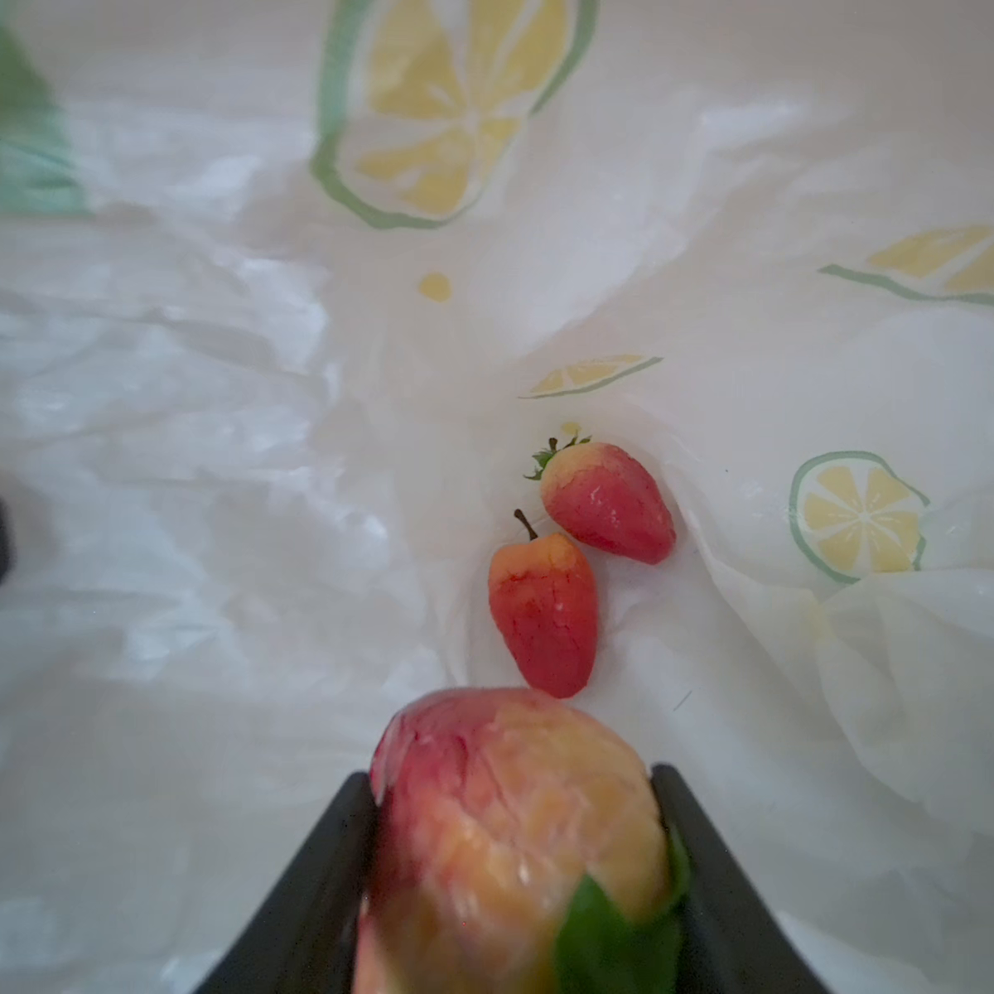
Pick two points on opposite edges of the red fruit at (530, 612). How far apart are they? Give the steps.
Physical size ≈ 5.1 cm
Edge pixels: (492, 614), (597, 609)
Size in pixels = √((597 - 492)² + (614 - 609)²) = 105 px
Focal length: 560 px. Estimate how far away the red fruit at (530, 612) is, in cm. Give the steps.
Distance from the camera = focal length × physical size / size in pixels = 560 × 5.1 / 105 = 27.2 cm
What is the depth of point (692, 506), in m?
0.301
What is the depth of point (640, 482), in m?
0.286
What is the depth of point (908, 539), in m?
0.255
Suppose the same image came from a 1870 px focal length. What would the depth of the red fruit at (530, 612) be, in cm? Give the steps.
Distance from the camera = focal length × physical size / size in pixels = 1870 × 5.1 / 105 = 90.8 cm
